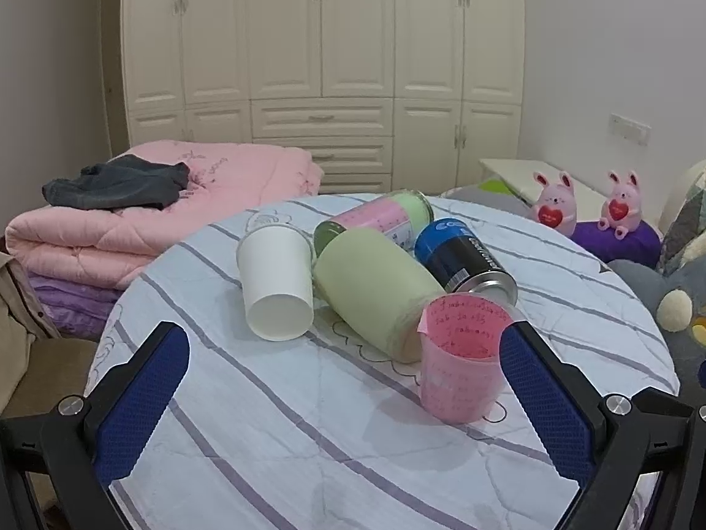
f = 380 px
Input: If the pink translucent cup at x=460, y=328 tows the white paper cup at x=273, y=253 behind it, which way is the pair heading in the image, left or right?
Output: Right.
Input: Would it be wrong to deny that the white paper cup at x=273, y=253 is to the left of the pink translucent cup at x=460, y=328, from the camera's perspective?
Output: Yes.
